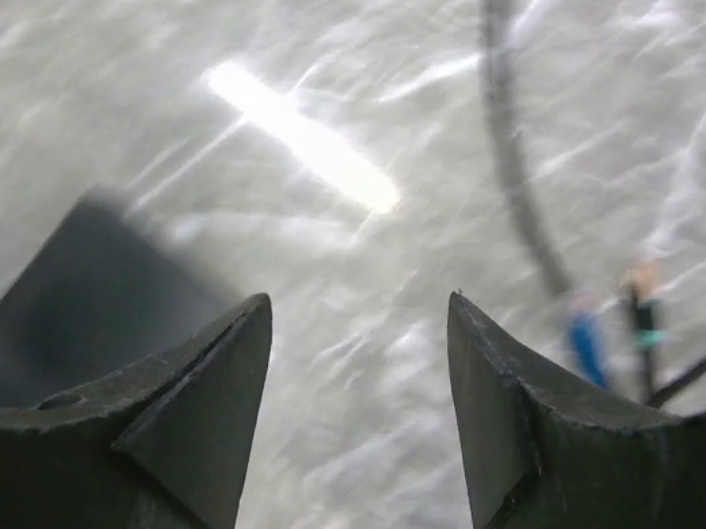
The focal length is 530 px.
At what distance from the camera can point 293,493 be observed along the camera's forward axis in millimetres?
286

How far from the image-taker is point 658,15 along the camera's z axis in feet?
0.88

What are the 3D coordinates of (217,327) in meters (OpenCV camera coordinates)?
(-0.030, 0.014, 0.119)

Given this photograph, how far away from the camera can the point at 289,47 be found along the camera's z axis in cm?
28.6

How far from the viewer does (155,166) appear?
0.29 meters

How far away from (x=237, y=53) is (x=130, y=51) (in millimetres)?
61

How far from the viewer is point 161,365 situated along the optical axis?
0.315 ft

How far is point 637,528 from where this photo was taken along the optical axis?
0.05m

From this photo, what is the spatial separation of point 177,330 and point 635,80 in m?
0.27

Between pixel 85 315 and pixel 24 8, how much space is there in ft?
0.59

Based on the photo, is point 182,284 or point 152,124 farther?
point 152,124

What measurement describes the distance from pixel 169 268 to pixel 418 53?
0.17 metres

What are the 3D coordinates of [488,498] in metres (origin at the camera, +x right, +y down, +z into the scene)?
(0.023, 0.041, 0.092)

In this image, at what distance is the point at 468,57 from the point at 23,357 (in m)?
0.28

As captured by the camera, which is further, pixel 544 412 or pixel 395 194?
pixel 395 194

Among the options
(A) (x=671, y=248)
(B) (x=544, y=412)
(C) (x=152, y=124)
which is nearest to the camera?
(B) (x=544, y=412)

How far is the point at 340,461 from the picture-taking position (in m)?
0.28

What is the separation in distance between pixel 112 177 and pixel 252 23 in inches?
4.51

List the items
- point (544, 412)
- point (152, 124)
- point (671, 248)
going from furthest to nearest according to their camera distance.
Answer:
1. point (152, 124)
2. point (671, 248)
3. point (544, 412)

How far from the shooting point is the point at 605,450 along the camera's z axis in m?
0.05

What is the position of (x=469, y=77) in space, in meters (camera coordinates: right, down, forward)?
(0.062, -0.100, 0.277)

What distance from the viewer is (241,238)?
28.9cm

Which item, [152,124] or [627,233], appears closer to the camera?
[627,233]
